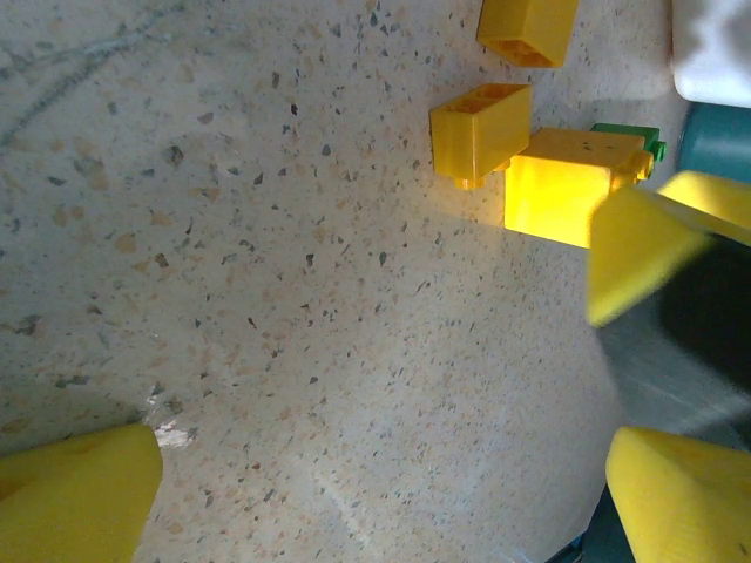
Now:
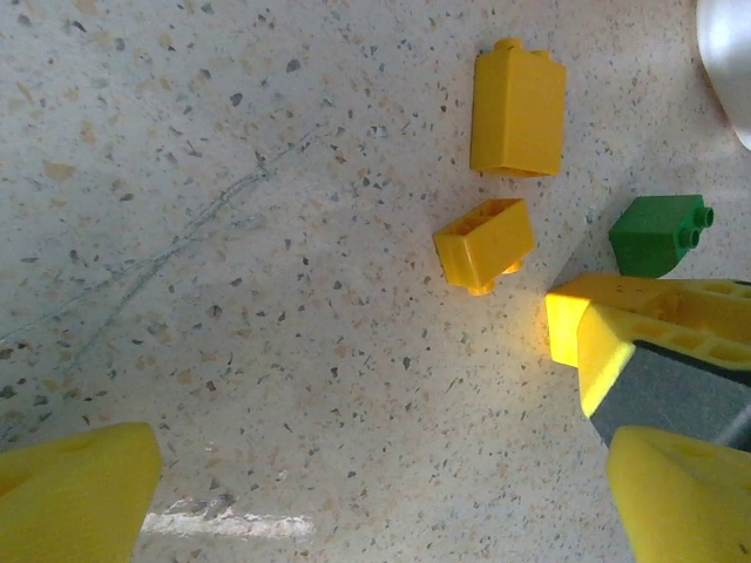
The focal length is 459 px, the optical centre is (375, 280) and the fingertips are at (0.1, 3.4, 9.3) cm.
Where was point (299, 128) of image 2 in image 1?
out of view
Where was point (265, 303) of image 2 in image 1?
[240, 156]
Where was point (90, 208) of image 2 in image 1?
out of view
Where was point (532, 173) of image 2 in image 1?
[537, 59]
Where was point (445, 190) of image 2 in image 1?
[450, 59]
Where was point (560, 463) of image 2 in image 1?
[491, 375]
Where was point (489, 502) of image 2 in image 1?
[431, 411]
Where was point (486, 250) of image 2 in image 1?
[488, 137]
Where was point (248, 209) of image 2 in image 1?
[230, 12]
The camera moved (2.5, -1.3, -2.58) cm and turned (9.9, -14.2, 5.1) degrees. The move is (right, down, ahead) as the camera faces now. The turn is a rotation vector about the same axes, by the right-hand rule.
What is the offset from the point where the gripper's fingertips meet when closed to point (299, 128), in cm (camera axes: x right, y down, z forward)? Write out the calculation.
In image 1: out of view, so can't triangulate
Estimated depth ≈ 12.4 cm
Right of the camera = (x - centre x) × depth / focal length = (299 - 375) × 12.4 / 459 = -2.1 cm
Down from the camera = (y - centre y) × depth / focal length = (128 - 280) × 12.4 / 459 = -4.1 cm
Offset = (right, down, depth) - fingertips = (-2.1, -4.1, 12.4) - (0.1, 3.4, 9.3) = (-2.2, -7.5, 3.1) cm
Between the fingers? no
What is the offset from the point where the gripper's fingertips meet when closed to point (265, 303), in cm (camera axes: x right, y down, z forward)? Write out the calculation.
In image 1: (240, 156)
Lens distortion: small
With the camera's turn undone = (240, 156) rotated by (-9.9, 14.2, -5.1) degrees = (353, 248)
Shift in x = 353 - 265 = 88 px
Pixels from centre = 353 - 375 = -22 px
Depth = (focal length × move right - pixels from centre × move ahead) / shift = (459 × 2.5 - (-22) × (-2.58)) / 88 = (1147.5 - 56.76) / 88 = 1090.74 / 88 = 12.4 cm
Right of the camera = (x - centre x) × depth / focal length = (265 - 375) × 12.4 / 459 = -3.0 cm
Down from the camera = (y - centre y) × depth / focal length = (303 - 280) × 12.4 / 459 = 0.6 cm
Offset = (right, down, depth) - fingertips = (-3.0, 0.6, 12.4) - (0.1, 3.4, 9.3) = (-3.1, -2.8, 3.1) cm
Between the fingers? no
